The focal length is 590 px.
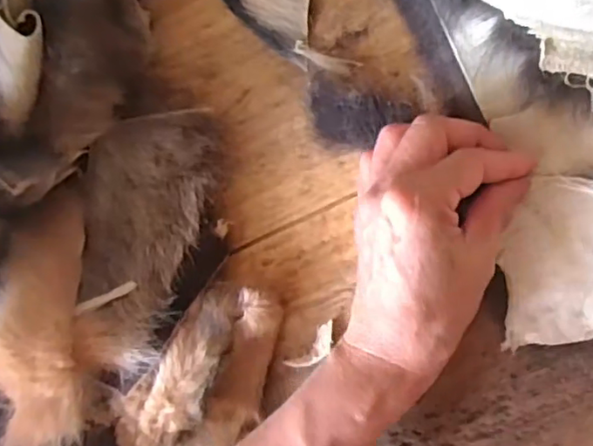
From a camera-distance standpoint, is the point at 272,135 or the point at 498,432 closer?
the point at 498,432

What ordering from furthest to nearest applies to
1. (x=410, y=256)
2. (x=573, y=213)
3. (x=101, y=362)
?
(x=101, y=362) > (x=573, y=213) > (x=410, y=256)

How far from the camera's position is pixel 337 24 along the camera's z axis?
0.35 m

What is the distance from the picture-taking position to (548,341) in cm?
30.1

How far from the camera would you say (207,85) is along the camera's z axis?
0.38m

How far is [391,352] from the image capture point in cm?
26.6

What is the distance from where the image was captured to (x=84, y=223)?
374 mm

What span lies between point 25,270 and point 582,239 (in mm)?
291

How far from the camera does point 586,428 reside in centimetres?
29.9

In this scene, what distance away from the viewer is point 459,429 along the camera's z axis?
0.32m

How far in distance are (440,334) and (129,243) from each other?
0.615 ft

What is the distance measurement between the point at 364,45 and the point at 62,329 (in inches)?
8.67

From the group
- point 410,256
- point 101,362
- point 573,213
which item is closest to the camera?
point 410,256

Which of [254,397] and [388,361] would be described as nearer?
[388,361]

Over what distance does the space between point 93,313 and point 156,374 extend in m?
0.05

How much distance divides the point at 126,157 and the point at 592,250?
27.2 cm

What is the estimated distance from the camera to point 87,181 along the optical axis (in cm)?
38.4

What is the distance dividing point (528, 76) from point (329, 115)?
0.11 metres

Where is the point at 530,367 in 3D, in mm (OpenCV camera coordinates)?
(128, 79, 309)

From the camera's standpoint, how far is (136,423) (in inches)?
13.66

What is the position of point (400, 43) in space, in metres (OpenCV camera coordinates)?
(0.061, -0.104, 0.334)

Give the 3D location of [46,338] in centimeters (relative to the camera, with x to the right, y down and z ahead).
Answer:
(-11.9, 5.6, 32.6)

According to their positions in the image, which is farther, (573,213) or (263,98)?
(263,98)
